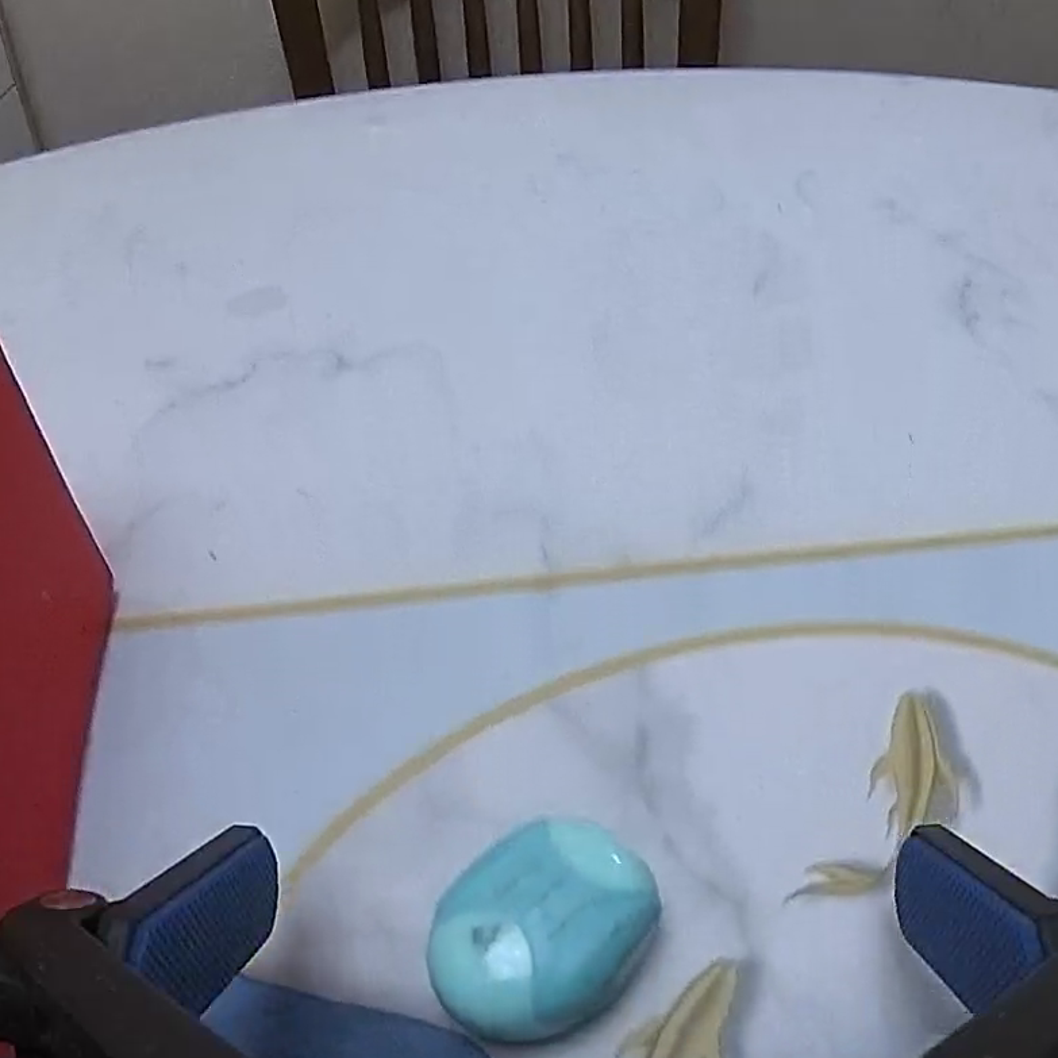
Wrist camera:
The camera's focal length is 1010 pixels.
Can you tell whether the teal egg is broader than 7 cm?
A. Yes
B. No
B
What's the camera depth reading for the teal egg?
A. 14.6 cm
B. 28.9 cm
A
